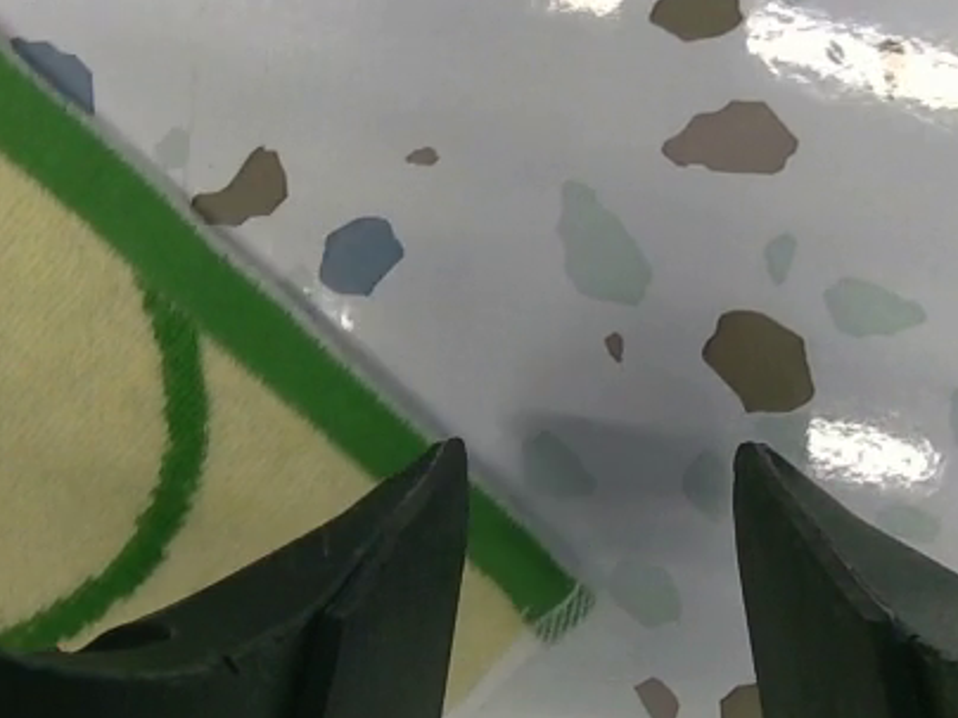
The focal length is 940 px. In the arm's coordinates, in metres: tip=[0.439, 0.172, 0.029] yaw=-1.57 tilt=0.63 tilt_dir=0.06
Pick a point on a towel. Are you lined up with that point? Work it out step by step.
Towel: pixel (84, 415)
Where the gripper would land, going straight down: (603, 430)
Offset right in the picture ≈ -0.095 m
Offset up in the picture ≈ 0.001 m
Picture right, in the arm's axes = (cos(yaw), sin(yaw)) = (cos(-1.57), sin(-1.57)) = (0.001, -1.000)
Picture up, in the arm's axes = (-sin(yaw), cos(yaw)) = (1.000, 0.001)
Move = offset right × picture right + offset up × picture up = -0.095 × (0.001, -1.000) + 0.001 × (1.000, 0.001) = (0.001, 0.095) m
New position = tip + move = (0.439, 0.172) + (0.001, 0.095) = (0.440, 0.267) m
Distance to move = √(0.001² + 0.095²) = 0.095 m
Lined up (within 0.02 m)? 0.095 ≥ 0.02, so no
